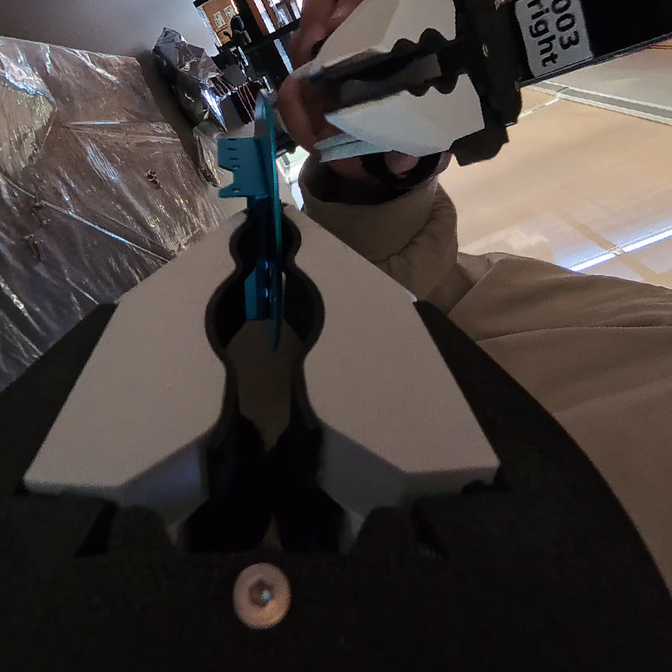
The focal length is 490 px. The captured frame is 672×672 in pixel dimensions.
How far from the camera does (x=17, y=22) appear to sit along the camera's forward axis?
7.08 inches

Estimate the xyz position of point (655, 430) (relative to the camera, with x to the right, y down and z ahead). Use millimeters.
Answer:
(162, 43, 291)

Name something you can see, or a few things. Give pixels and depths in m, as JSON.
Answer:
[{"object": "small blue bracket", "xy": [241, 171], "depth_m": 0.118}]

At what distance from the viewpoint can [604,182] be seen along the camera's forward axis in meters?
3.115

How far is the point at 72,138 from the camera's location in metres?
0.195

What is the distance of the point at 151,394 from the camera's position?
0.248 feet

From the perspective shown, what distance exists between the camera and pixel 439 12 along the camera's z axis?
181 millimetres

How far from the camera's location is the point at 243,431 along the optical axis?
257 mm

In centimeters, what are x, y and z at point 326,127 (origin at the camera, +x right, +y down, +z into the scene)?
(-0.5, -8.3, 18.3)

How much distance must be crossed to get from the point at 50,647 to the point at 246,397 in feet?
0.755

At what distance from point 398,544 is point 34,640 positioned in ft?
0.127

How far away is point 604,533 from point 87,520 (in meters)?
0.063

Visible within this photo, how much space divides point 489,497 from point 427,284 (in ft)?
0.933

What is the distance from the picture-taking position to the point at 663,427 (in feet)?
0.956

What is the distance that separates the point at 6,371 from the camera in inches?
5.06
